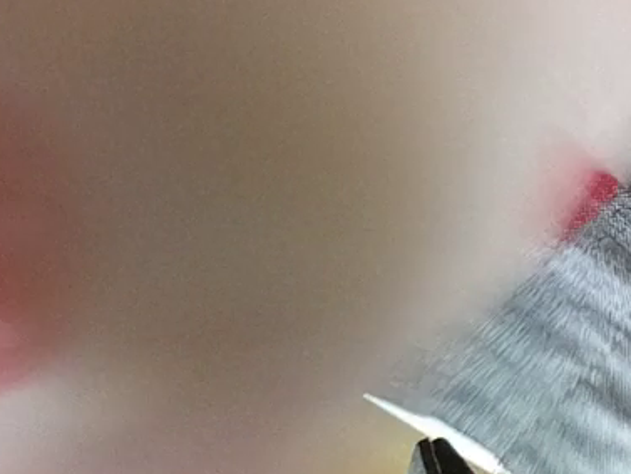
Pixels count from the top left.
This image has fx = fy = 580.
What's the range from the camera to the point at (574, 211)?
112 millimeters from the camera.

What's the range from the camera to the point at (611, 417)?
120 millimeters from the camera.

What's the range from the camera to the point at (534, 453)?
132 millimeters from the camera.

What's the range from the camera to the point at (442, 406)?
139 millimeters from the camera.

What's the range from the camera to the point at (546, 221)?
113 millimeters from the camera.

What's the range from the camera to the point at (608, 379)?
119 millimeters from the camera.

